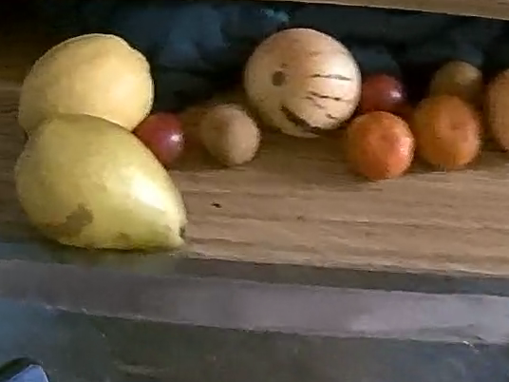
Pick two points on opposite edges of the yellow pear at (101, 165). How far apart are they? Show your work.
True size ≈ 4.9 cm
Opposite edges: (98, 248), (103, 119)
Apparent size = √((103 - 98)² + (248 - 119)²) = 129 px
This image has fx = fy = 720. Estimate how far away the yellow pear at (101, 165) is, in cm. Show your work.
Depth = focal length · true size / apparent size = 720 · 4.9 / 129 = 27.3 cm
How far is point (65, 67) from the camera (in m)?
0.29
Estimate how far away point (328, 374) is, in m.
0.25
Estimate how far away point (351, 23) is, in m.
0.32
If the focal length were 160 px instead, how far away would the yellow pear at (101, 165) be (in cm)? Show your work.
Depth = focal length · true size / apparent size = 160 · 4.9 / 129 = 6.1 cm
